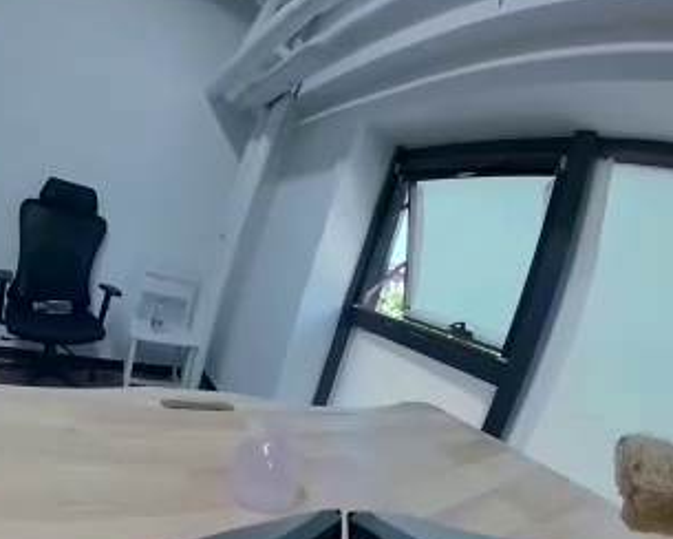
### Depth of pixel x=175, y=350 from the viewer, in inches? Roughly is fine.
86 inches

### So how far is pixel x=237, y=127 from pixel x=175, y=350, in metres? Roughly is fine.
1.64 metres

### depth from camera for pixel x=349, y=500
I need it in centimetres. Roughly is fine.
33 centimetres

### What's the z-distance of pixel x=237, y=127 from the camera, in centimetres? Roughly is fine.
240 centimetres

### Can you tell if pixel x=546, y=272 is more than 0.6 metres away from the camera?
yes

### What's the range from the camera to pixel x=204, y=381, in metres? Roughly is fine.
2.24 metres

